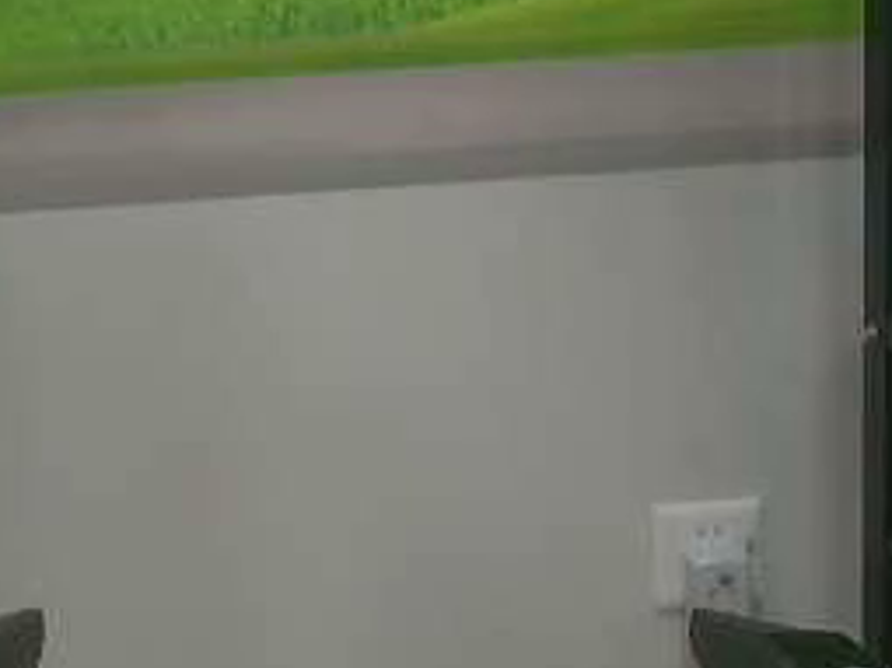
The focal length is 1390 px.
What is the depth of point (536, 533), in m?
1.053
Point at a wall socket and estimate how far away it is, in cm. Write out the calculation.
Position in the image: (708, 536)
Edges: (655, 556), (757, 556)
Size in pixels = 757 − 655 = 102 px
Physical size ≈ 7.6 cm
Distance = focal length × physical size / size in pixels = 1390 × 7.6 / 102 = 103.6 cm
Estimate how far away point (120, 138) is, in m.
0.997
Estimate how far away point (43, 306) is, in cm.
101.5
